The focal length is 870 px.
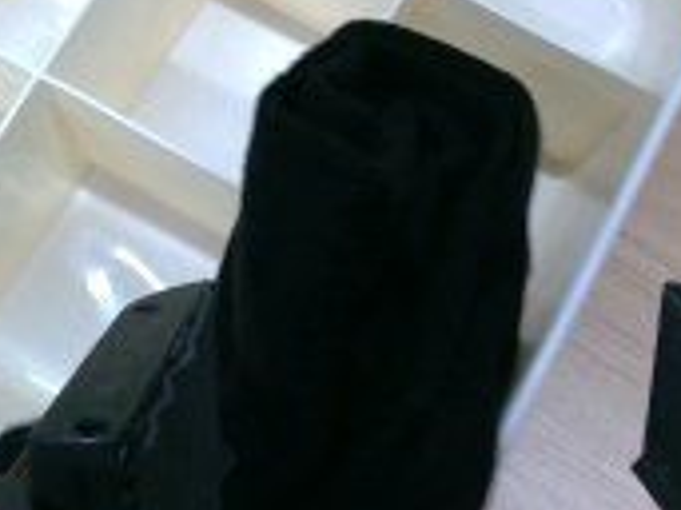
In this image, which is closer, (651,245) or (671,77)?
(671,77)

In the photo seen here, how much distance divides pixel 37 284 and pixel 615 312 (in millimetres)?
148

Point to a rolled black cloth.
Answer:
[380, 336]

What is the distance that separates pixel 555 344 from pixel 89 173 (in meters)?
0.136

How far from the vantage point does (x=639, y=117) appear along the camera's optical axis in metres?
0.179

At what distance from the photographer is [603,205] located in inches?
6.42

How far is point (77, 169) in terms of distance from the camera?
0.223 m

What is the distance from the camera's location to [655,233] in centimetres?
23.0

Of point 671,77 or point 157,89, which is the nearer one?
point 671,77

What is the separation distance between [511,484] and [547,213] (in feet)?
0.231

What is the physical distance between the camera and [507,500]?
0.209 metres

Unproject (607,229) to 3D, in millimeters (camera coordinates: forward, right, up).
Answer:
(148, 46, 4)

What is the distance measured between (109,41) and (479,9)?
0.281 ft

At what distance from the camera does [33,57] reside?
0.780 ft

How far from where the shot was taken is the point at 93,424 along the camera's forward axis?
71 mm

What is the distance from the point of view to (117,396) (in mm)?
75

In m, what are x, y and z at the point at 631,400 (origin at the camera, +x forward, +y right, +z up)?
(0.217, 0.074, -0.037)

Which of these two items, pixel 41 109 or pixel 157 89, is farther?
pixel 157 89
